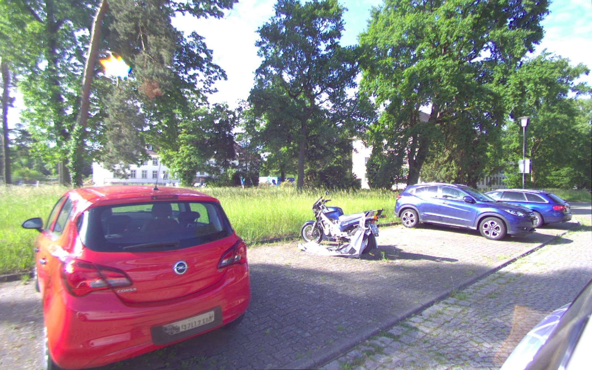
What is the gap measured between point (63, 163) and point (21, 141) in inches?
557

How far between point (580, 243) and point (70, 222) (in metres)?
11.7

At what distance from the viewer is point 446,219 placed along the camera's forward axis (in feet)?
32.9

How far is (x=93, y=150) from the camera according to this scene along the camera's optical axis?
86.8 feet

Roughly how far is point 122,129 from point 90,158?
31.6 feet

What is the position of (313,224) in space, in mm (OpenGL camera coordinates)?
(538, -1032, -7551)

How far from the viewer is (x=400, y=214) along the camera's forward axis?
37.1 ft

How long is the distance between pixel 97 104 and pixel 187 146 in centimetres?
2567

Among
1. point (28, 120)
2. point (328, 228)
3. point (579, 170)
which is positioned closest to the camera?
point (328, 228)

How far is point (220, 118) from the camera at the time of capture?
51290 mm

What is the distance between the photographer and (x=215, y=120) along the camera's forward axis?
178 feet

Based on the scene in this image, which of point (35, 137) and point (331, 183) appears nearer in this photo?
point (35, 137)

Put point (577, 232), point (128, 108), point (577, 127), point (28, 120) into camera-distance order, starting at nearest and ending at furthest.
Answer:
point (577, 232)
point (128, 108)
point (28, 120)
point (577, 127)

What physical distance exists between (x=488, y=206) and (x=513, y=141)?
190ft

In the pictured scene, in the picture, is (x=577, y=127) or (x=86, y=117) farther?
(x=577, y=127)

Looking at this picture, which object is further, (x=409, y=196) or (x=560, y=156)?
(x=560, y=156)

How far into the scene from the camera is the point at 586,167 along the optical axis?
56.5 m

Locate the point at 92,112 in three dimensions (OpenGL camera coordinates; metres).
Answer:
(-15.31, 5.12, -23.50)

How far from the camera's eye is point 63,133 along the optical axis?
23.9 m

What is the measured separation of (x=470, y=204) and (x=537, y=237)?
2.24 metres

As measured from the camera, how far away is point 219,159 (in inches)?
1937

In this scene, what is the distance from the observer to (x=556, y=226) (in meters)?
12.1

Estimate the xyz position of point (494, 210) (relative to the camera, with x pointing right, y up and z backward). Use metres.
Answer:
(5.94, -0.81, -9.00)
